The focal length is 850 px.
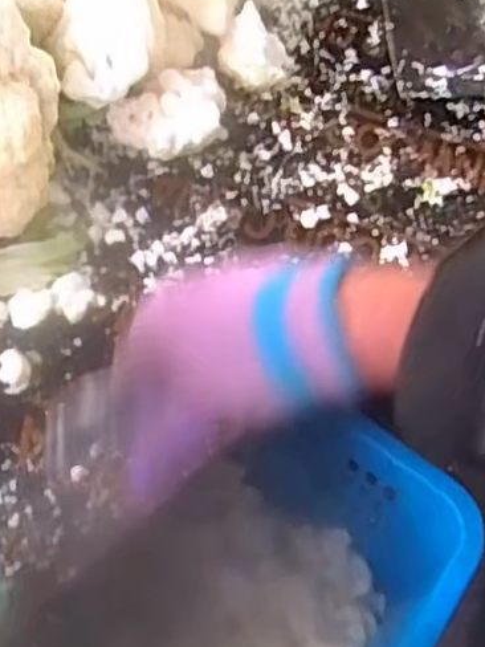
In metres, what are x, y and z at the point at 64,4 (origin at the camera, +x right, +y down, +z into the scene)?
(-0.131, -0.234, 0.611)

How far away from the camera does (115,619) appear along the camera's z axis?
69.8cm

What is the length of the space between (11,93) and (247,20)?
0.652ft

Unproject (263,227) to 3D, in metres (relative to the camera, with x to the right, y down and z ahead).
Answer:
(0.014, -0.066, 0.579)

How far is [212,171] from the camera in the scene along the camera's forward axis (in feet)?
1.972

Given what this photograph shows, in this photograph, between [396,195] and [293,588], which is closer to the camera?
[396,195]

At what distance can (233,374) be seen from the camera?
0.364 meters

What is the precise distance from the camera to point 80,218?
57.1 cm

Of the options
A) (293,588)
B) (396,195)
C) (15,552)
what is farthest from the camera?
(293,588)

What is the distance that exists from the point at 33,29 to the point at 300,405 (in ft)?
1.270

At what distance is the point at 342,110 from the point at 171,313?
12.62 inches

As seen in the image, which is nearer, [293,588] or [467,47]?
[467,47]

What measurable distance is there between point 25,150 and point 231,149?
0.166 metres

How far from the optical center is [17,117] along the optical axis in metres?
0.489

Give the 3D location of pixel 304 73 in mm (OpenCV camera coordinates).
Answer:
(48, -196, 653)

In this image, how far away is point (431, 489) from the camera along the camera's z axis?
60.3 centimetres

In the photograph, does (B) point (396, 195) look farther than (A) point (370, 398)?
Yes

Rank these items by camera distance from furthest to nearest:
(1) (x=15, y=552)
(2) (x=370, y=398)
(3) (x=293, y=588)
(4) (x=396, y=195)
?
(3) (x=293, y=588) > (4) (x=396, y=195) > (1) (x=15, y=552) > (2) (x=370, y=398)

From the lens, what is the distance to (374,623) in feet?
2.405

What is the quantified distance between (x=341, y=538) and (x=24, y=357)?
14.39 inches

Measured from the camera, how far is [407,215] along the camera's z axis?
1.939 feet

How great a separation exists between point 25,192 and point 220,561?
1.262 feet

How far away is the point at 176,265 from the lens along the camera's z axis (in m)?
0.564
